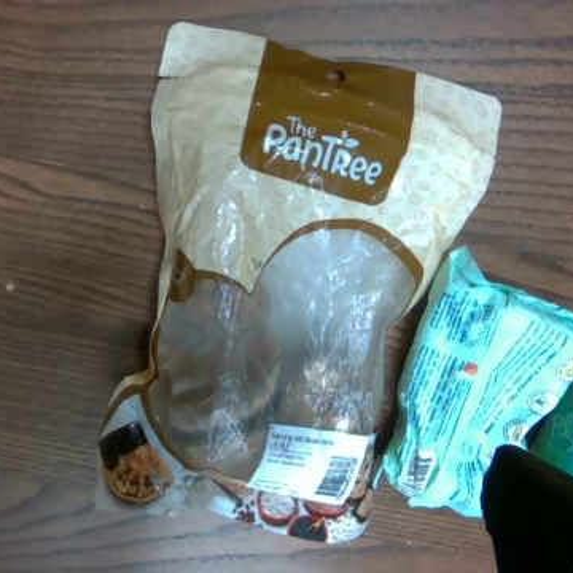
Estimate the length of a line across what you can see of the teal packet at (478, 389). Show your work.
Physical size ≈ 11.0 cm
Edges: (421, 504), (527, 294)
Size in pixels = √((527 − 421)² + (504 − 294)²) = 235 px
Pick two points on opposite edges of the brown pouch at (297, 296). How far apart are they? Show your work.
Physical size ≈ 21.6 cm
Edges: (261, 525), (334, 63)
Size in pixels = √((334 − 261)² + (525 − 63)²) = 468 px
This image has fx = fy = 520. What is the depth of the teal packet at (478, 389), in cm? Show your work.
Distance = focal length × physical size / size in pixels = 520 × 11.0 / 235 = 24.3 cm
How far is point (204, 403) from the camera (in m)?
0.222
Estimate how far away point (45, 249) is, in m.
0.249
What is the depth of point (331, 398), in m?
0.231
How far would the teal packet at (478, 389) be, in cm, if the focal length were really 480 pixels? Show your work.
Distance = focal length × physical size / size in pixels = 480 × 11.0 / 235 = 22.5 cm
